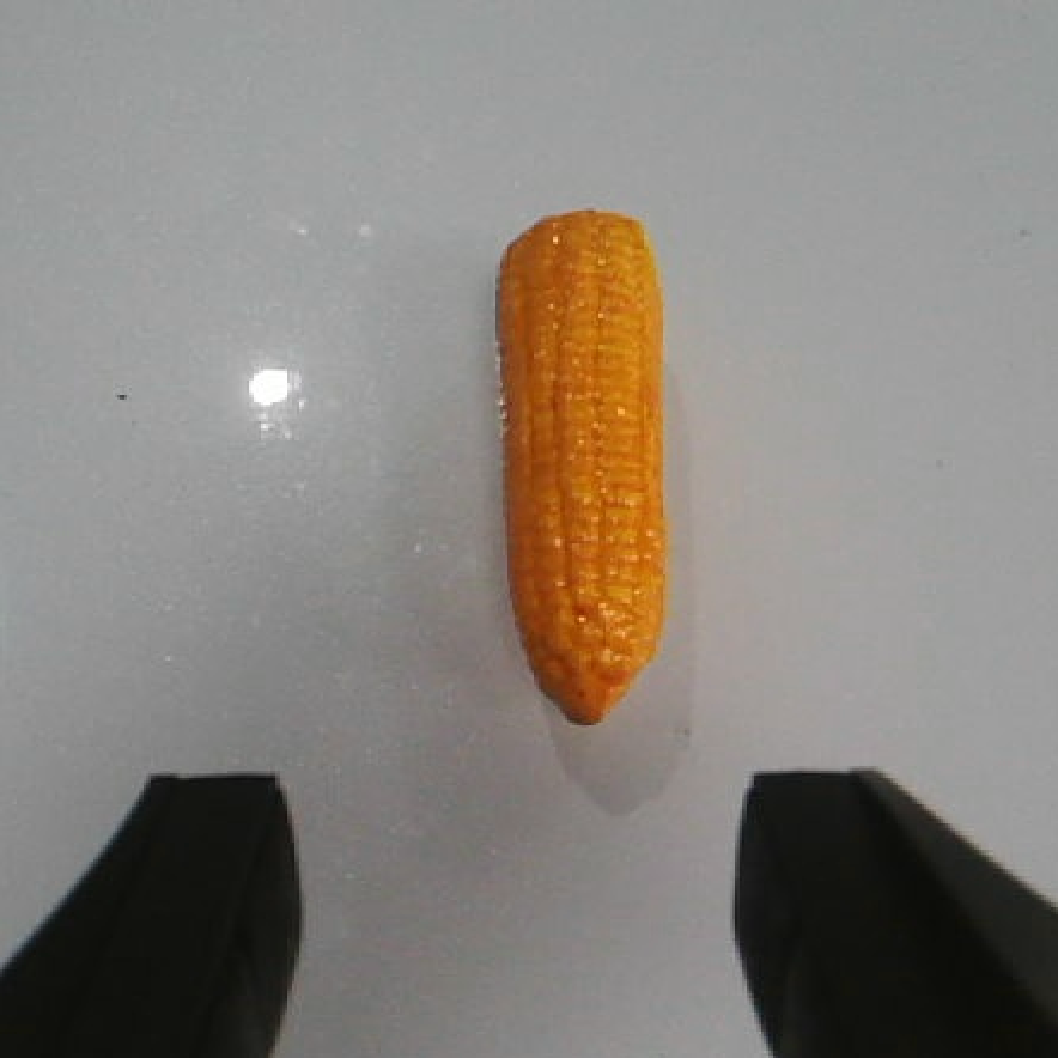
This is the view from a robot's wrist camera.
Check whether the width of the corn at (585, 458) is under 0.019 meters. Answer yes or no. No.
